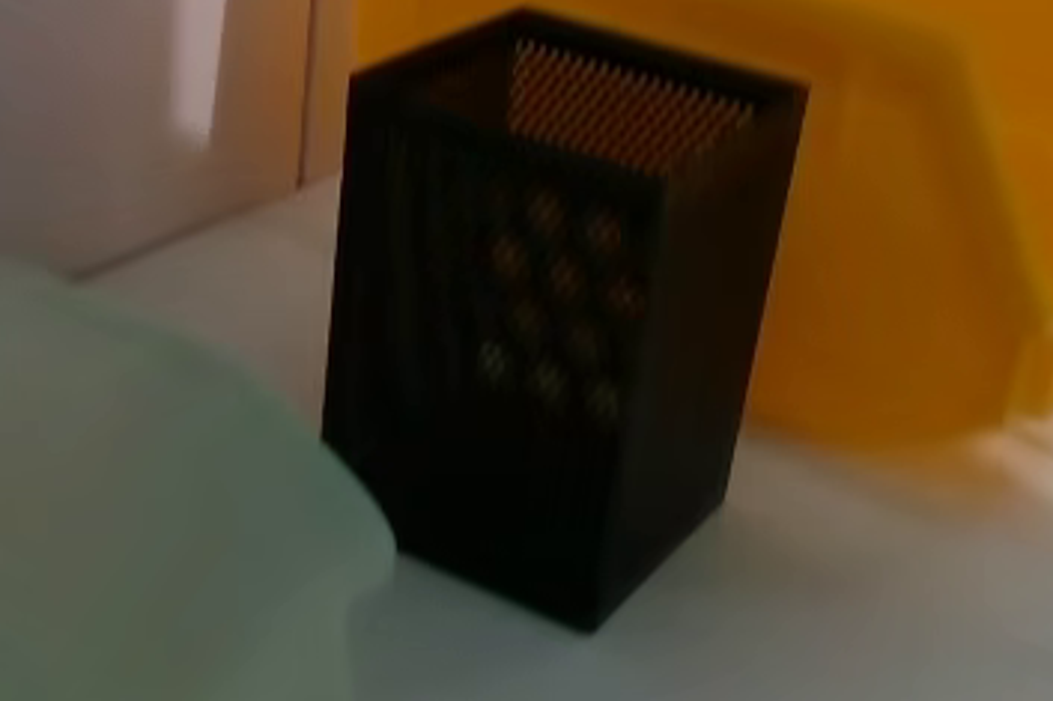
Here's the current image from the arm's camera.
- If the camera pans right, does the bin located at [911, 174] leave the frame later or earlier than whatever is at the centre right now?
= later
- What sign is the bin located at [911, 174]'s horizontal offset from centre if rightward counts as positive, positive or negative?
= positive
